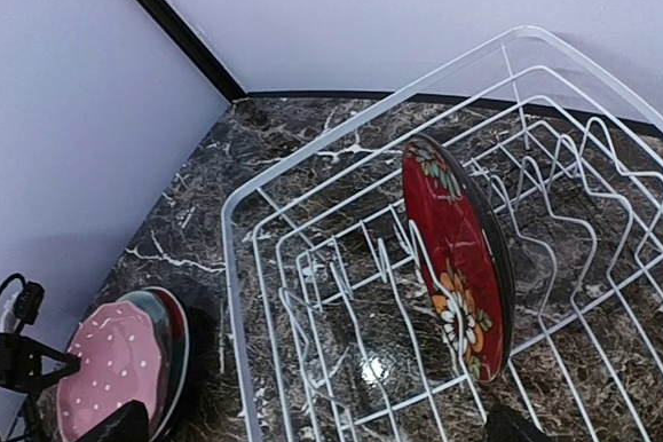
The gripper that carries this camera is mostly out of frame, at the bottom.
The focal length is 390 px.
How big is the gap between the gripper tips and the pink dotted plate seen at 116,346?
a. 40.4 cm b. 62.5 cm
a
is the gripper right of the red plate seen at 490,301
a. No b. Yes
a
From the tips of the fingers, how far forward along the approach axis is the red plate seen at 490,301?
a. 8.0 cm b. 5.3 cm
a
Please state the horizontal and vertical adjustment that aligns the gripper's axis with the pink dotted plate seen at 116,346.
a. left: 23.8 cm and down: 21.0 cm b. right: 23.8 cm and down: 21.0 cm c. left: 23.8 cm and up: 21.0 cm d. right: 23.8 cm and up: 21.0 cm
a
